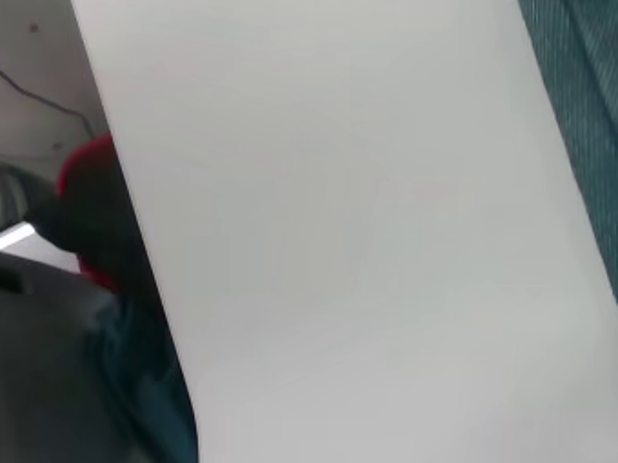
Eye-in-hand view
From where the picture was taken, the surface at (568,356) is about 21.4 cm away.
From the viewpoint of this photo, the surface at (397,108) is 23.9 cm away.
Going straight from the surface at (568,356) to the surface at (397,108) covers 6.6 cm.
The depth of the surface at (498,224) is 22.5 cm.
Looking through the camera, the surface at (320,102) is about 24.7 cm away.
